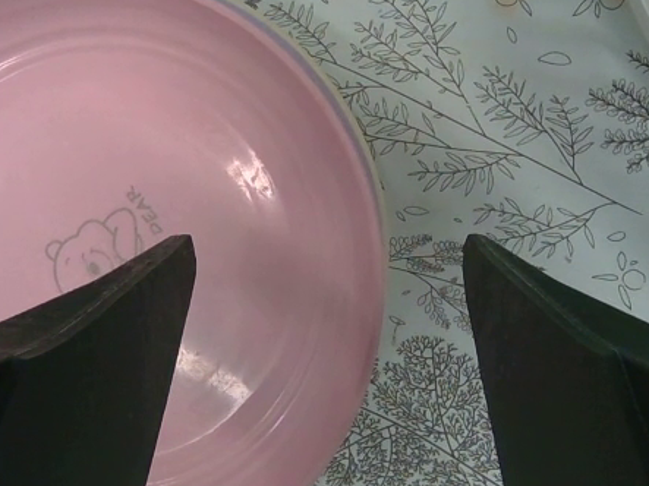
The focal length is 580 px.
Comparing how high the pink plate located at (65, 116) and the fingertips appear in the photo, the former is higher.
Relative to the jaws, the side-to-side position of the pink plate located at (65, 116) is 9.3 centimeters to the left.
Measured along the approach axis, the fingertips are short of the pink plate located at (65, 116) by 6.5 centimeters.
